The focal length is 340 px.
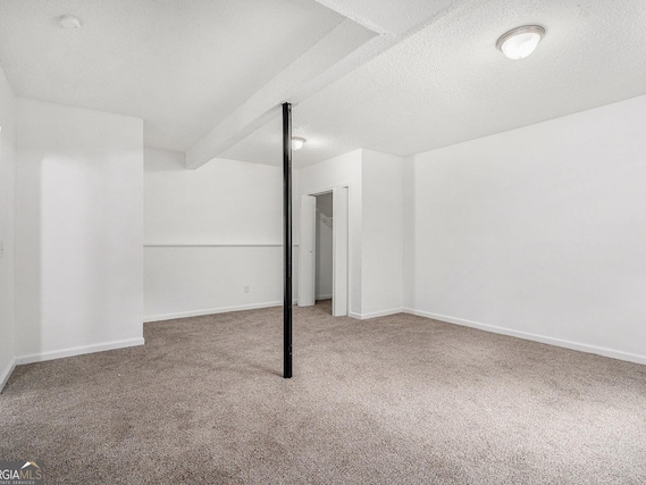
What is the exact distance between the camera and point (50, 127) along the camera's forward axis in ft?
10.6

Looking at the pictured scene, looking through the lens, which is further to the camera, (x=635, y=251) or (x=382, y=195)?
(x=382, y=195)

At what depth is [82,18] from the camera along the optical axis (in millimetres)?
2069

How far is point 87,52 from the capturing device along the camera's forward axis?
2452 mm

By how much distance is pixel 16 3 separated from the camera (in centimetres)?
195

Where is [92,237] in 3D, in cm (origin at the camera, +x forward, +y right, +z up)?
(341, -224, 4)

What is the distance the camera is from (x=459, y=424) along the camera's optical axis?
1.99m

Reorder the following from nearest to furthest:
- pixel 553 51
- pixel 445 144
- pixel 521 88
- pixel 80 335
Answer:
pixel 553 51
pixel 521 88
pixel 80 335
pixel 445 144

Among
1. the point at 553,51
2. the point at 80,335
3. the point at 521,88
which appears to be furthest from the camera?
the point at 80,335

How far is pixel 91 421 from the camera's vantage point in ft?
6.86

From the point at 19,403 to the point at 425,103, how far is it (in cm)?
390

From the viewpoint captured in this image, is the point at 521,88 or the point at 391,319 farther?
the point at 391,319

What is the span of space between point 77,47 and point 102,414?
242 centimetres

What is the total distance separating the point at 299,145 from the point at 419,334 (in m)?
2.82

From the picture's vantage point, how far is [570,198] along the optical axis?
3.40 m

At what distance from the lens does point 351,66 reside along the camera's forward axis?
213 centimetres

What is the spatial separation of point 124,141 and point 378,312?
12.3 ft

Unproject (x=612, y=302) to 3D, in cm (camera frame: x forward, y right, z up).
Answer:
(312, 273, -57)

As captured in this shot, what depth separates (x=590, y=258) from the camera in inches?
128

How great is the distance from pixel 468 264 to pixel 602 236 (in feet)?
4.76

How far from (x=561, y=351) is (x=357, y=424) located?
2518 mm

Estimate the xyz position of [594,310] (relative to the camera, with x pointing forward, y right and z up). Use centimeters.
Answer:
(323, 265, -66)
